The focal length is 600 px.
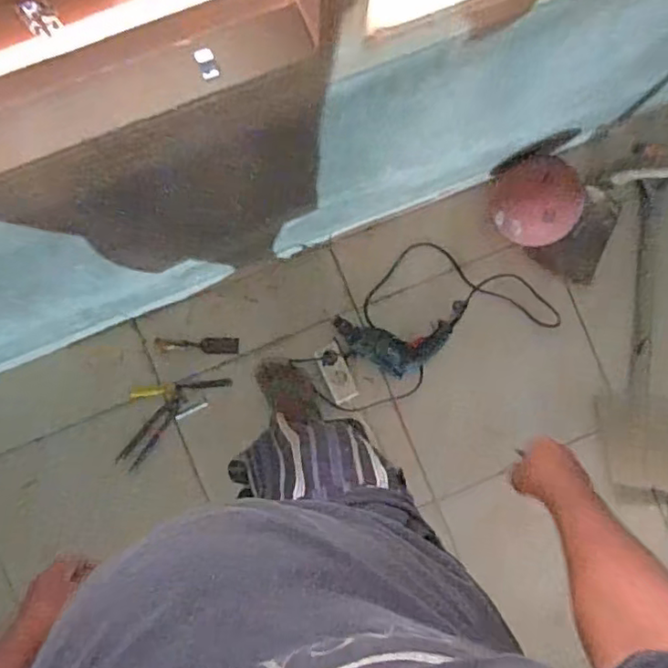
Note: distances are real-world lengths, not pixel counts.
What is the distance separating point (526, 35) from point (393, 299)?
746 millimetres

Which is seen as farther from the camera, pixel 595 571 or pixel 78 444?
pixel 78 444

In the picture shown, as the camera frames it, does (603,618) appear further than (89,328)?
No

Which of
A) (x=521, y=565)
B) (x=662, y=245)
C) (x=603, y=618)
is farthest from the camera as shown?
(x=662, y=245)

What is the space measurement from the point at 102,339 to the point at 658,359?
136.1cm

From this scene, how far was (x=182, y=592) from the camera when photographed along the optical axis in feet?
1.133

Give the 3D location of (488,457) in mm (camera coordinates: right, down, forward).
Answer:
(370, 297, 1417)

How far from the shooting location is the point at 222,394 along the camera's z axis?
142.9 cm

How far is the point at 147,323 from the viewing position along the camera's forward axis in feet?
4.680

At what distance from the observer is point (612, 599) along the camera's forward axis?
0.447m

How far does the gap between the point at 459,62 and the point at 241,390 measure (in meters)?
0.890

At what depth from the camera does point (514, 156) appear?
4.469 ft

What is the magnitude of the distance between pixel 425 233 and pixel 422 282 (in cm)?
11.6

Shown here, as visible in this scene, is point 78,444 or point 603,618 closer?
point 603,618

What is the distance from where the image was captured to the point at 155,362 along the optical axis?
4.678 feet

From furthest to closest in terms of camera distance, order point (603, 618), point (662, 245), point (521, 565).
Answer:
point (662, 245)
point (521, 565)
point (603, 618)

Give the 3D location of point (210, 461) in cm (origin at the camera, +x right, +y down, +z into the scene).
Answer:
(-29.5, 30.4, 141.3)

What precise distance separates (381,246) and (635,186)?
2.082 ft

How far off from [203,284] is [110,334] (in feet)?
0.884

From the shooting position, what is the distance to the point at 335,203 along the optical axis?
1.145 m

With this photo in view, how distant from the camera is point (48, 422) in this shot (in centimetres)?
144.0

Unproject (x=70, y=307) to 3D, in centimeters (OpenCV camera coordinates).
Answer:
(-53.2, -5.1, 122.2)

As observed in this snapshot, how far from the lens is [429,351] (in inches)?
57.11
